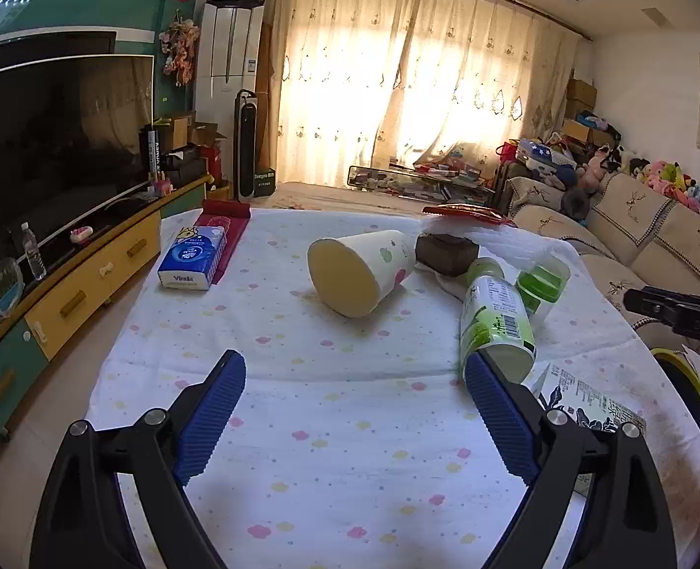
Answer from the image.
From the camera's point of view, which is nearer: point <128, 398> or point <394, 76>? Point <128, 398>.
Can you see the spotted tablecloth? Yes.
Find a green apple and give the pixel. I don't see a green apple.
